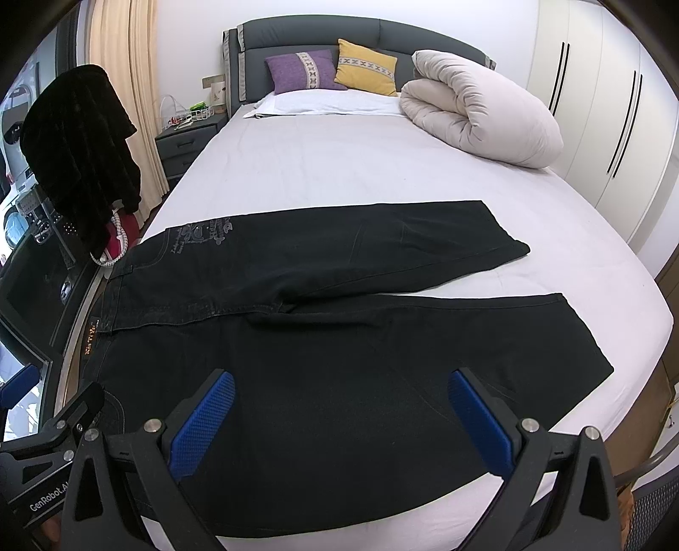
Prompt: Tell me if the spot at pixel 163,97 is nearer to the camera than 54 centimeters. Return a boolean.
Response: False

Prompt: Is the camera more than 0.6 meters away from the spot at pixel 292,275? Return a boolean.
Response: False

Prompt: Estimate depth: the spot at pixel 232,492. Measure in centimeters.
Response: I'd estimate 16.6 centimeters.

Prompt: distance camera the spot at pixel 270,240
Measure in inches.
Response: Estimated at 15.3 inches.

